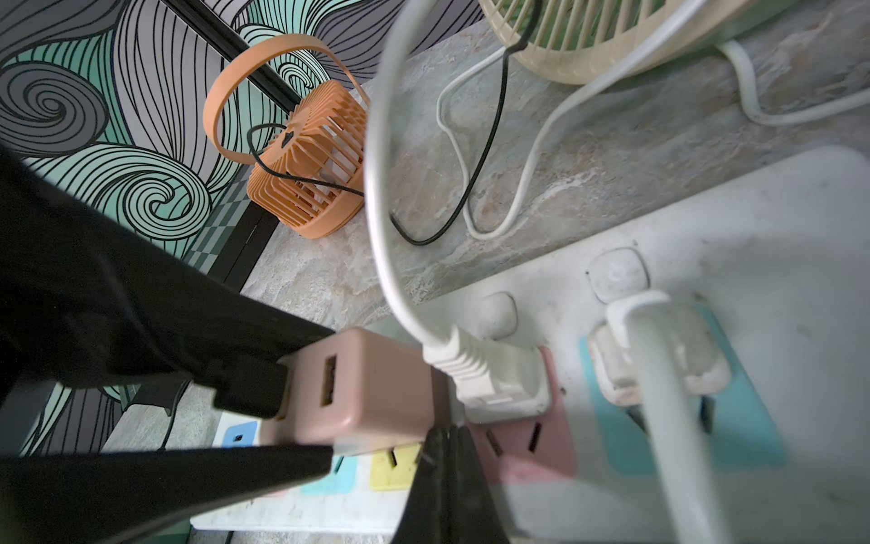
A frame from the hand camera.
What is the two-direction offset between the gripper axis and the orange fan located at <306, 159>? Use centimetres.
Left by 12.0 centimetres, up by 4.9 centimetres

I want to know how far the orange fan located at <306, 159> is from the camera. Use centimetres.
26.4 centimetres

